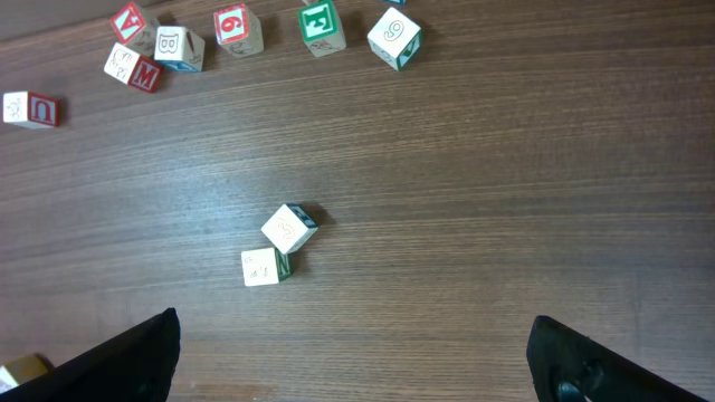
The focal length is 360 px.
Left/right offset of the lettered cube @ (30,109) with respect to the end effector? Roughly is fine.
Left by 32 centimeters

Left/right offset of the green-and-white cube @ (318,18) with respect to the end effector? Roughly is fine.
Left by 3 centimeters

Which direction, up or down in its own view, must the hand go to point right at the green-and-white cube @ (318,18)?
Up

